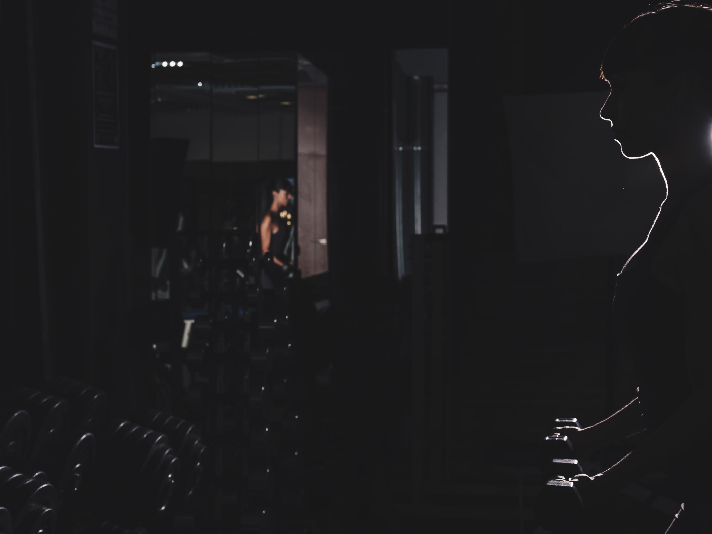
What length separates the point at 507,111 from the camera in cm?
508

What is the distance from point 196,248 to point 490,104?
2411mm

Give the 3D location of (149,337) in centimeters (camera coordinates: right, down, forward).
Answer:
(-71, 24, 372)

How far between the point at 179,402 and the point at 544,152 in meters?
2.11

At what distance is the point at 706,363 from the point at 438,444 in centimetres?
369

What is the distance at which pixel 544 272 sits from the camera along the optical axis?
5.07 meters

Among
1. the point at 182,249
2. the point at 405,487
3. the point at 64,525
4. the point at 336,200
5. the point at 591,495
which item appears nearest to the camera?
the point at 591,495

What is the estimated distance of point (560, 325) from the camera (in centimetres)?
492

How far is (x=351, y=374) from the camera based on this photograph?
4.24m

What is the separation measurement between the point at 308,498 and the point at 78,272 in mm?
1082

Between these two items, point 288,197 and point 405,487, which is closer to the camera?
point 405,487

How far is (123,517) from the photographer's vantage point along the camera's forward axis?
283 centimetres

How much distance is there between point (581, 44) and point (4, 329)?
9.80ft

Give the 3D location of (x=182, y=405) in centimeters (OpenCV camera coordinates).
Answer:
(-63, 50, 395)

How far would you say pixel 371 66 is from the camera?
8318mm

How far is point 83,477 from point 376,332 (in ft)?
6.38

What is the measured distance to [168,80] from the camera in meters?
5.88

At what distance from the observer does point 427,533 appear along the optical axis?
14.5 ft

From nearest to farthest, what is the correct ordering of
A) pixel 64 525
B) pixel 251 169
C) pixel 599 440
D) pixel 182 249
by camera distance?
pixel 599 440, pixel 64 525, pixel 182 249, pixel 251 169

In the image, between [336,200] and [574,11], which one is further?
[336,200]

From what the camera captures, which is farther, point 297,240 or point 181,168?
point 297,240

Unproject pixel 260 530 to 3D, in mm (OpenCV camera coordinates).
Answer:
(-275, 760, 3115)

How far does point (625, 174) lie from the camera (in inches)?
194
